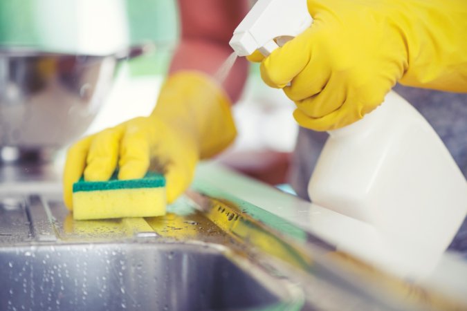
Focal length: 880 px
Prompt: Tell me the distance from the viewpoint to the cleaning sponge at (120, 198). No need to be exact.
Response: 83 cm

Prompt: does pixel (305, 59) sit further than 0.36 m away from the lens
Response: yes

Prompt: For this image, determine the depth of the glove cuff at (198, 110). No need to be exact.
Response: 108 cm

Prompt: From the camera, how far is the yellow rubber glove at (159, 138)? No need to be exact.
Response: 95 cm

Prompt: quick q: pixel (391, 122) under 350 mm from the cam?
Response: no

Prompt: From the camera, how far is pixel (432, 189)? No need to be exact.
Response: 80 cm

